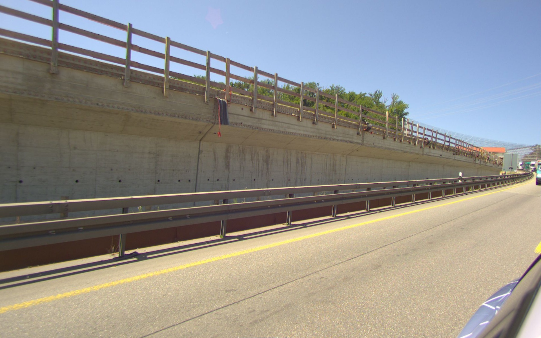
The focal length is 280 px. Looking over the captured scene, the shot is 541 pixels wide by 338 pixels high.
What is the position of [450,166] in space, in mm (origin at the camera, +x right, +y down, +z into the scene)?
(20937, 25, 31953)

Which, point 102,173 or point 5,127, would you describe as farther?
point 102,173

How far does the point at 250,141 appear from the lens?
1186cm

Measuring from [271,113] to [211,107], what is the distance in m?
2.79

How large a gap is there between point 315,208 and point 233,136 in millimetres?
4280

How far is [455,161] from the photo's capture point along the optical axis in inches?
1236

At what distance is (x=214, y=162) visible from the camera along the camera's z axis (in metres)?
11.0

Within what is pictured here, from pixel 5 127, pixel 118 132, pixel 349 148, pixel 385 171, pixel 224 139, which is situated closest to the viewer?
pixel 5 127

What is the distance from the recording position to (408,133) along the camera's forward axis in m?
20.6

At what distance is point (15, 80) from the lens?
6.34 m

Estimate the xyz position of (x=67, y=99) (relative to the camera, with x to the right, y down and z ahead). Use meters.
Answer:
(-5.00, -1.60, 7.00)

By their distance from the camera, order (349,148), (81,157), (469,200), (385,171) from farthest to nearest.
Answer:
(385,171)
(349,148)
(469,200)
(81,157)

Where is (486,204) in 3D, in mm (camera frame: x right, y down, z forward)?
(8982, 1525, 11454)

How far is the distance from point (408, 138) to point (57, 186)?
21.1 m

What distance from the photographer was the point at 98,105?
24.5 feet

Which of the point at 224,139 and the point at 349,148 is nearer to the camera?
the point at 224,139

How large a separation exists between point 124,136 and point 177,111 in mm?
1825

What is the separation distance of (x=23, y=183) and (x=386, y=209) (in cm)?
1107

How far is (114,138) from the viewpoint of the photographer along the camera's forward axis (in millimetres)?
8642

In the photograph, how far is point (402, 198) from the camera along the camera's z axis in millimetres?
13034

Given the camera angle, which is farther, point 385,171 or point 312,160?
point 385,171

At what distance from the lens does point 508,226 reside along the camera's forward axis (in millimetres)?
7172

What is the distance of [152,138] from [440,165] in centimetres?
2990
